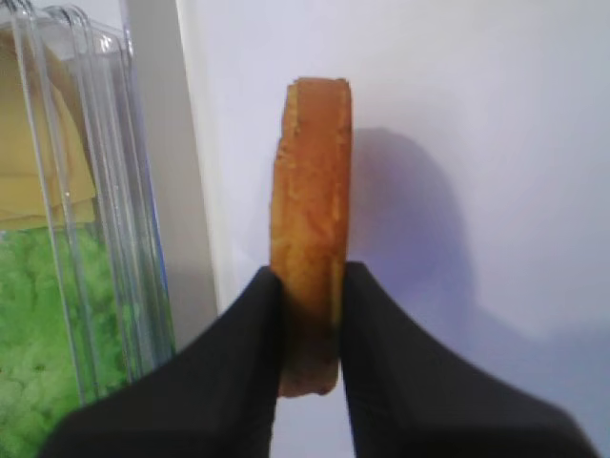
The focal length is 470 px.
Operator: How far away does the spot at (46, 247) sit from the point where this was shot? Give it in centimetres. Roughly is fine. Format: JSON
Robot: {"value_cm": 23}
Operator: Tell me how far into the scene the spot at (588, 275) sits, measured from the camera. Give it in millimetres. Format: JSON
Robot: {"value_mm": 167}
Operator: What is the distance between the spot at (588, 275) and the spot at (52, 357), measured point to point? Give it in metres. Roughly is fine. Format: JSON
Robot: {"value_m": 0.23}
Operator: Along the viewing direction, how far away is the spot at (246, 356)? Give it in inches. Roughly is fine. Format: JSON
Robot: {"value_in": 3}
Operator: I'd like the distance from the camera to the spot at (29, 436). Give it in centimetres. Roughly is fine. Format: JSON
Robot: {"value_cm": 19}
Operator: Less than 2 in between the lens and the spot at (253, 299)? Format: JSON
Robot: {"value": false}
